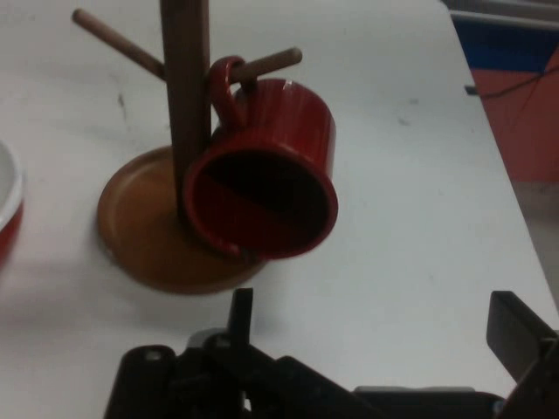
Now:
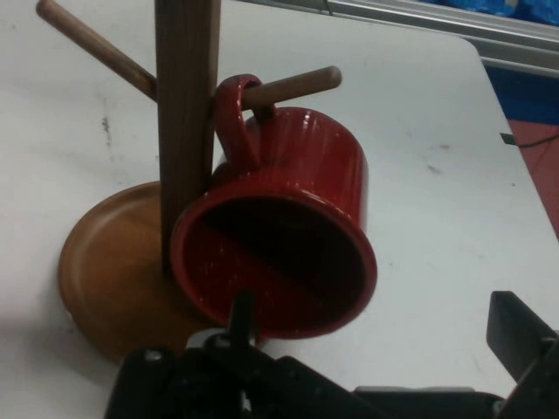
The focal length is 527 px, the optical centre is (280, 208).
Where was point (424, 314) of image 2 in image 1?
[392, 240]
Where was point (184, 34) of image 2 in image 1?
[183, 31]
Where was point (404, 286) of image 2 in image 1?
[376, 219]
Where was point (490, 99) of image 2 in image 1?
[457, 55]
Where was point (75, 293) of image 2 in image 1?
[112, 236]
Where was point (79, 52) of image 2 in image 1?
[91, 38]
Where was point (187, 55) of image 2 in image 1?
[186, 46]
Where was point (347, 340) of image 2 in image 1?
[328, 262]
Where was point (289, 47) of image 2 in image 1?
[275, 20]
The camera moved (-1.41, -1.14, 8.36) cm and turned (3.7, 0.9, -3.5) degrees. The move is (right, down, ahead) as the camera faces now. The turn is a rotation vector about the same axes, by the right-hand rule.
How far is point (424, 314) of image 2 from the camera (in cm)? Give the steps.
In image 1: (392, 240)
Lens distortion: small
Corrected for the turn = (392, 240) rotated by (-3.7, -0.9, 3.5) degrees = (381, 281)
Shift in x = 381 - 424 = -43 px
Pixels from centre = 381 - 280 = 101 px
Depth = (focal length * move right - pixels from centre * move ahead) / shift = (527 * (-1.41) - 101 * 8.36) / (-43) = (-743.07 - 844.36) / (-43) = -1587.43 / (-43) = 36.9 cm
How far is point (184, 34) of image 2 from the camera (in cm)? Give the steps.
In image 1: (183, 31)
Lens distortion: small
Corrected for the turn = (183, 31) rotated by (-3.7, -0.9, 3.5) degrees = (186, 62)
Shift in y = 62 - 34 = 28 px
Pixels from centre = 62 - 208 = -146 px
Depth = (focal length * move down - pixels from centre * move ahead) / shift = (527 * (-1.14) - (-146) * 8.36) / 28 = (-600.78 - (-1220.56)) / 28 = 619.78 / 28 = 22.1 cm
